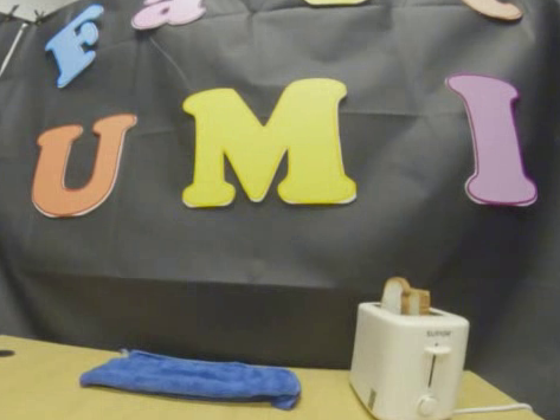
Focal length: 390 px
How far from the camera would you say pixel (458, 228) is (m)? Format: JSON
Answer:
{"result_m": 0.649}
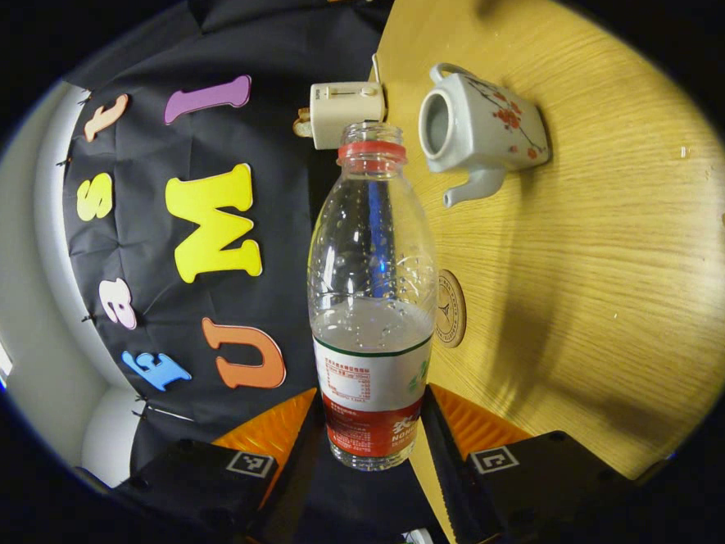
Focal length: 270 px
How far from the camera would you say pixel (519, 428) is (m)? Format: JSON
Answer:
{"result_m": 0.077}
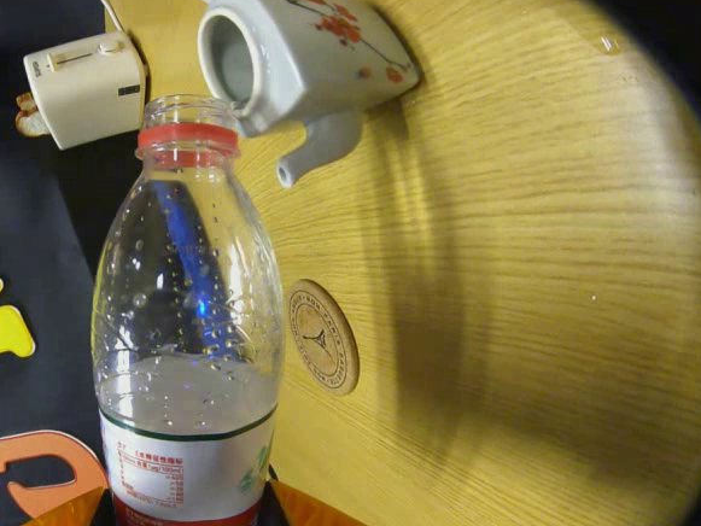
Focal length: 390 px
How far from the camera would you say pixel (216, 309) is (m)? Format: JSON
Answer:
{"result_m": 0.087}
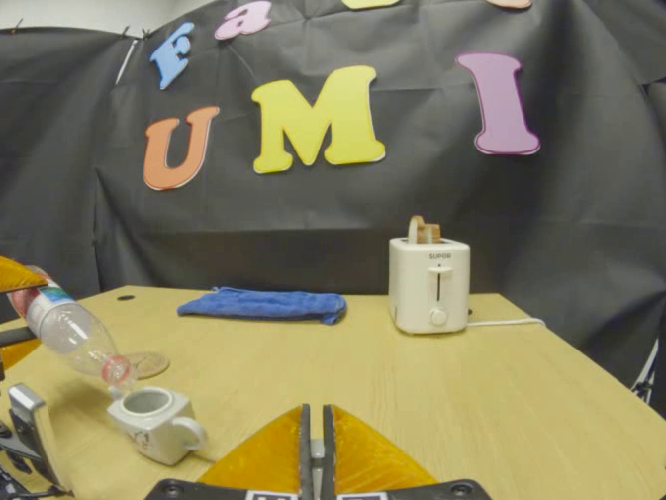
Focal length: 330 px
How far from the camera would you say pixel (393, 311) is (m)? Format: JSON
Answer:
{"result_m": 0.568}
